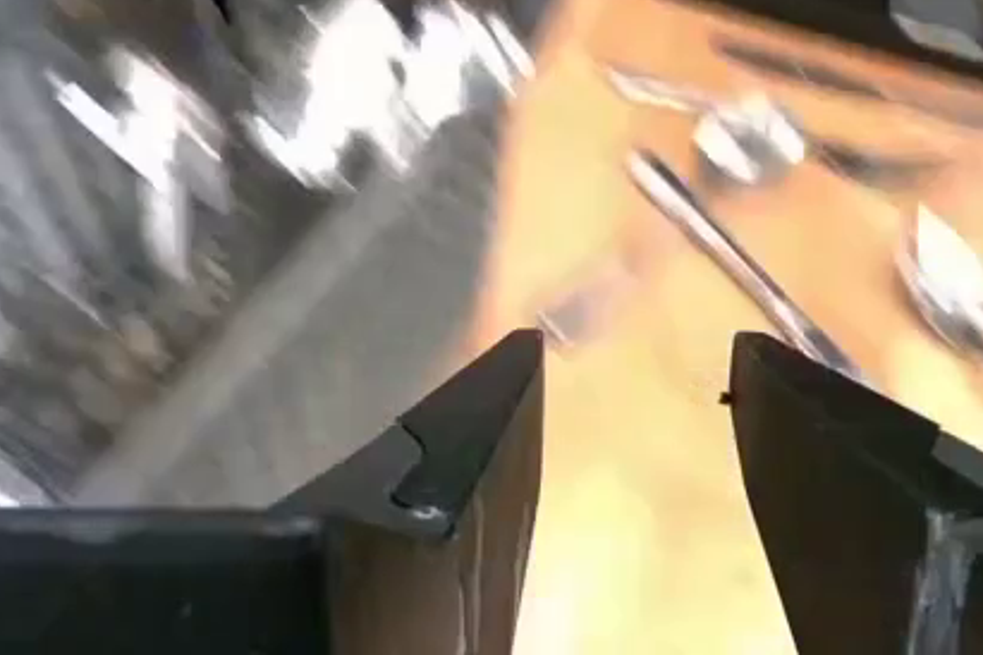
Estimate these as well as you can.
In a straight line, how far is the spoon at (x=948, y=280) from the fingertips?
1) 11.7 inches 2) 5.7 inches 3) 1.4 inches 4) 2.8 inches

1) 11.7 inches

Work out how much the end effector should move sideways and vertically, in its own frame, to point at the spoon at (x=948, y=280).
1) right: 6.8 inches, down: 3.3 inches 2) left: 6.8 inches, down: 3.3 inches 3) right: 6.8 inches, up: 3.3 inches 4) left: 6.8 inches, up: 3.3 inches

1) right: 6.8 inches, down: 3.3 inches

